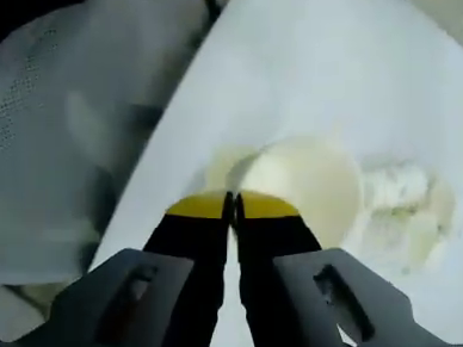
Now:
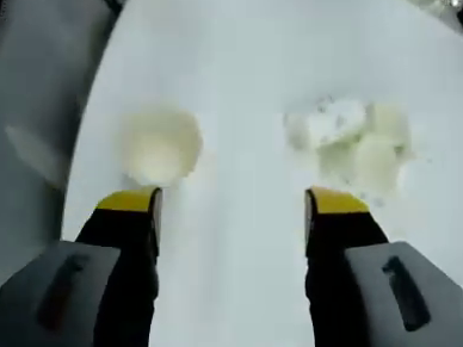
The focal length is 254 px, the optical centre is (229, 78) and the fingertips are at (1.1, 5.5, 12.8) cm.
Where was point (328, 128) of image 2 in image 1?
[392, 194]
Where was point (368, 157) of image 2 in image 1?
[415, 231]
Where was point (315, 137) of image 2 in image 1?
[377, 200]
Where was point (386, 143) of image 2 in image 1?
[433, 221]
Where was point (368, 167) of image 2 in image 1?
[413, 239]
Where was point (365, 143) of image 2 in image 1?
[417, 217]
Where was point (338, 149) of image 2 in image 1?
[393, 216]
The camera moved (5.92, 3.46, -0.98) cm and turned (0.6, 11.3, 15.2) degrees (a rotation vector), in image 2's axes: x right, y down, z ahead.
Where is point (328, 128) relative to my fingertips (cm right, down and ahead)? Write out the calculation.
Same point in image 1: (392, 194)
Lens distortion: too large to triangulate
Estimated depth ~ 28.0 cm
Right of the camera ~ 11.8 cm
Down from the camera ~ 5.8 cm
From the fingertips = (right, down, depth) - fingertips = (11.8, 5.8, 28.0) - (1.1, 5.5, 12.8) = (10.7, 0.3, 15.2) cm
Would closing now pinch that exact spot? no
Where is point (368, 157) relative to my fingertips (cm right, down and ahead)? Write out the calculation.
Same point in image 1: (415, 231)
Lens distortion: too large to triangulate
Estimated depth ~ 24.3 cm
Right of the camera ~ 15.5 cm
Down from the camera ~ 8.8 cm
From the fingertips = (right, down, depth) - fingertips = (15.5, 8.8, 24.3) - (1.1, 5.5, 12.8) = (14.4, 3.3, 11.5) cm
Would closing now pinch that exact spot? no
